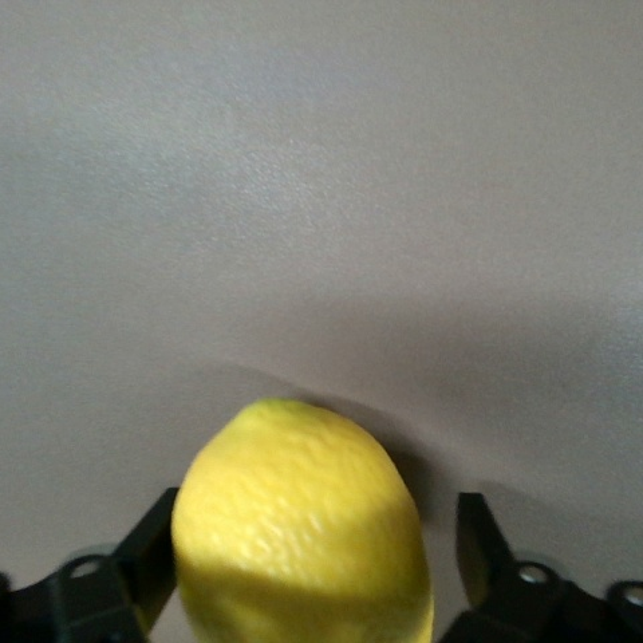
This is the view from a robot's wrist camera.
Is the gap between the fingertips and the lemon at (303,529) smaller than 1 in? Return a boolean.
False

